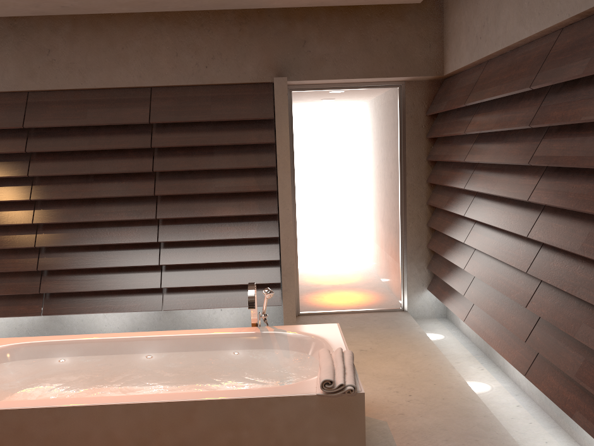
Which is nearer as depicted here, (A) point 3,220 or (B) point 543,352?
(B) point 543,352

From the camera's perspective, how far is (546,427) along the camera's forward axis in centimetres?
301

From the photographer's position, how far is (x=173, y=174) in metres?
4.52

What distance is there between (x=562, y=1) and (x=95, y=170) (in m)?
3.40

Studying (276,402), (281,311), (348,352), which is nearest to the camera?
(276,402)

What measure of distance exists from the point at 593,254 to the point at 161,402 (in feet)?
6.06

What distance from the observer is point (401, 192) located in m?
4.88

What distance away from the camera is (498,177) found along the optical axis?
3404mm

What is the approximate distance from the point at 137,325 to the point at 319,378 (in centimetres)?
293

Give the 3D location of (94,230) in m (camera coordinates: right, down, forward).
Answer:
(-1.64, 0.06, 4.52)

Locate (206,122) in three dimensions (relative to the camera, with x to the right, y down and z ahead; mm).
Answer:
(-730, -803, 4488)

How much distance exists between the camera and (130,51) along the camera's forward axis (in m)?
4.38

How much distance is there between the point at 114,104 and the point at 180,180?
2.59 feet

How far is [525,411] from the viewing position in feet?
10.5

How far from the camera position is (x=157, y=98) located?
4.46 metres

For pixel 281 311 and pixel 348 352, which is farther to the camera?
pixel 281 311

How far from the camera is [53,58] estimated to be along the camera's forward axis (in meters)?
4.36

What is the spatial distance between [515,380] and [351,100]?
100 inches

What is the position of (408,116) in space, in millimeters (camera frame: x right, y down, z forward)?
(944, -904, 4778)

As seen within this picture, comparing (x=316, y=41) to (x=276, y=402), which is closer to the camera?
(x=276, y=402)

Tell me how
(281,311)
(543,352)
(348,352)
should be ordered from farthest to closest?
1. (281,311)
2. (543,352)
3. (348,352)

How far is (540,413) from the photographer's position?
10.4ft

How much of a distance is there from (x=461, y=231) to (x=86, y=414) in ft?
9.34
